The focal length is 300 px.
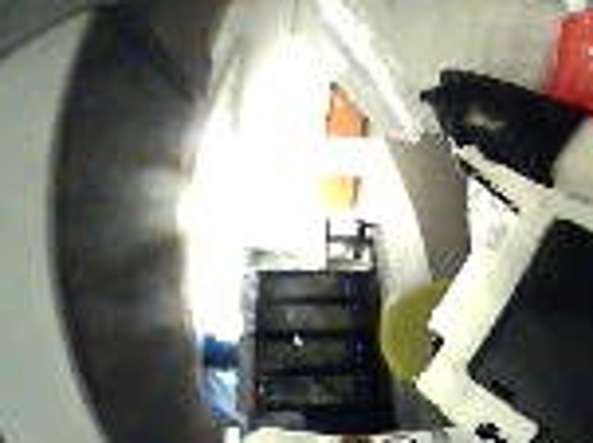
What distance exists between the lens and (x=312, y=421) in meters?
3.953

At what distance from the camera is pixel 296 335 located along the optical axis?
439.2cm

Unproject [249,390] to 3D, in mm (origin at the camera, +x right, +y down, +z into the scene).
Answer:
(-867, 2512, 4247)

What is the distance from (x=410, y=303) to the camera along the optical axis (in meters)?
1.101

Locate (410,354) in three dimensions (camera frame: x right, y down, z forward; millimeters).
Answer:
(444, 534, 1060)

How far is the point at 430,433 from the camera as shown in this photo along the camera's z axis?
520 mm

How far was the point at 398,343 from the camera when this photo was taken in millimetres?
1085

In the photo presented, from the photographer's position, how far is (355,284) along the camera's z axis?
4501 millimetres

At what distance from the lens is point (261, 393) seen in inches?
168.26

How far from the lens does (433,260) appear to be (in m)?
2.463

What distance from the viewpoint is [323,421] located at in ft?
12.858
